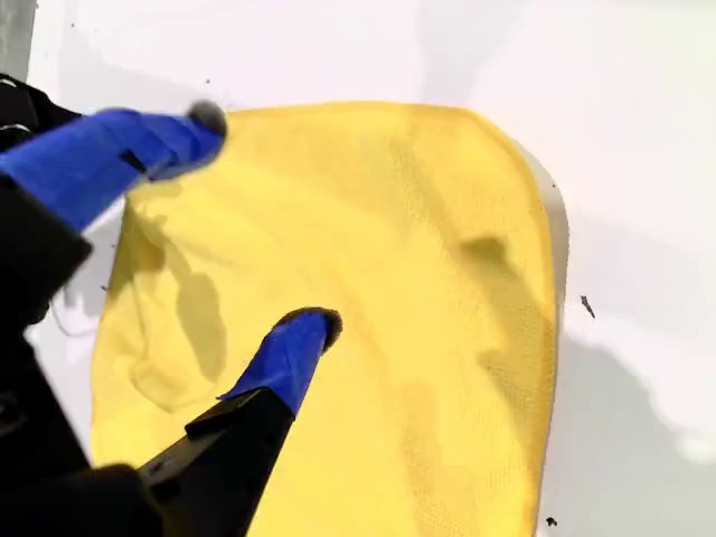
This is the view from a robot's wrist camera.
- what is distance of pixel (326, 144) to the camera
Report lengths in cm.
- 26 centimetres.
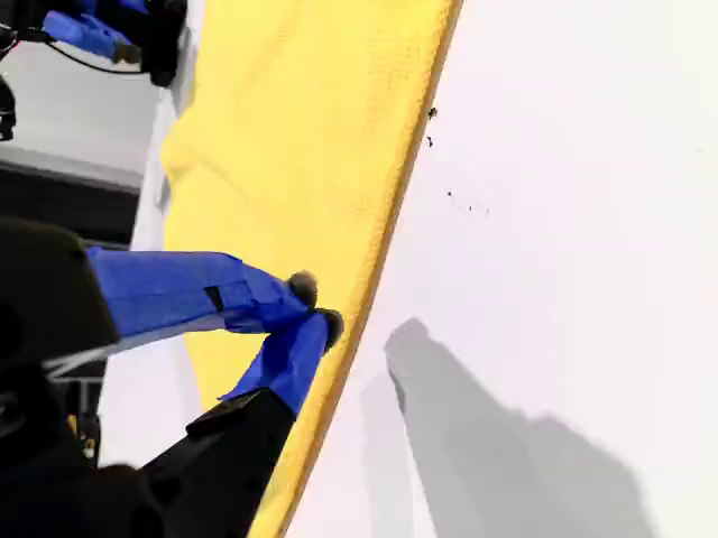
- what is distance of pixel (636, 178) to the camera
Report lengths in cm.
- 10 centimetres.
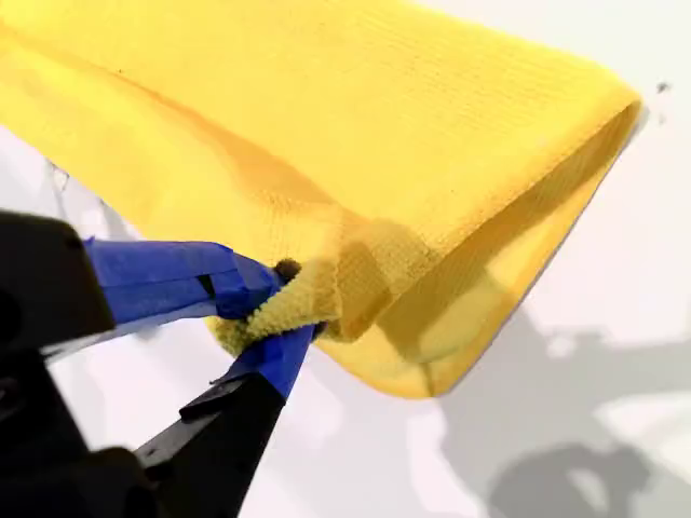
- what is distance of pixel (320, 380) to the camera
Report lengths in cm.
- 24 centimetres.
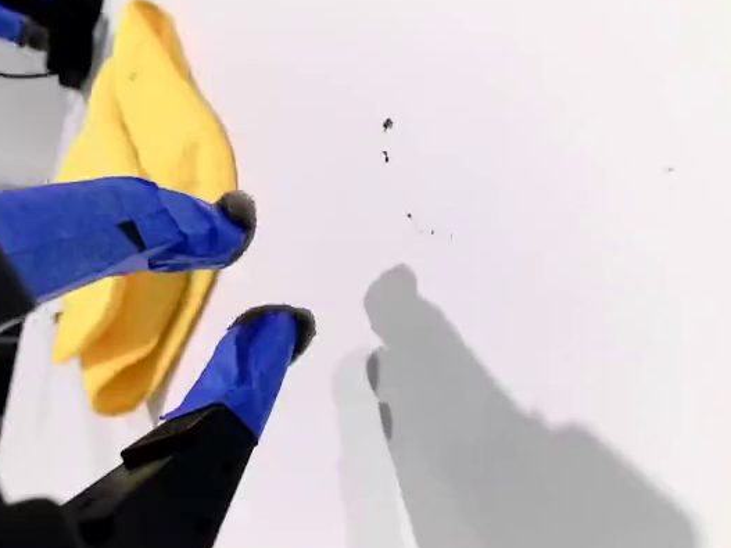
- what is distance of pixel (427, 199) to the camera
Report lengths in cm.
- 14 centimetres.
